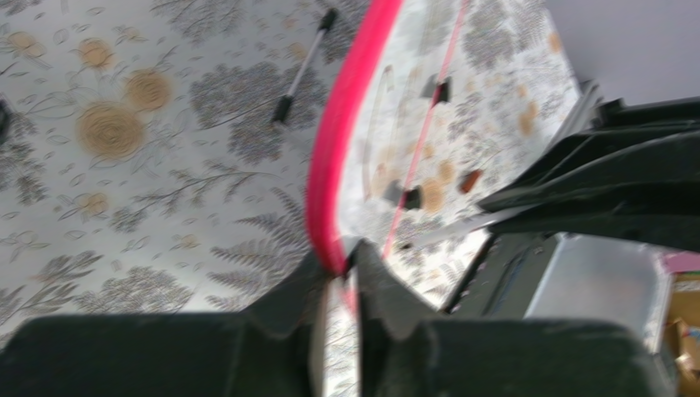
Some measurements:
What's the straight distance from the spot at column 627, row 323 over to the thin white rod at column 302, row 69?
82.0 cm
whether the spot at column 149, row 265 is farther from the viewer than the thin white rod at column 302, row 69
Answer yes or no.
no
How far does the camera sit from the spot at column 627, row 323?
74.5 cm
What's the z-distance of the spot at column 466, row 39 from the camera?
52.2 cm
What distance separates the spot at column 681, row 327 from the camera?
206.1 cm
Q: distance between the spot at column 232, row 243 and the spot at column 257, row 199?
4.3 cm
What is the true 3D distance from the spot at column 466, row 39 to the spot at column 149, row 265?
48.4 cm
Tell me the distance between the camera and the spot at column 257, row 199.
31.8 cm
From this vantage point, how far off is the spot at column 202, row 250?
28.7 cm
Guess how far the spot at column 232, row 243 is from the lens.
30.1 cm
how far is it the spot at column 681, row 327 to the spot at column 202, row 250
275.6 cm
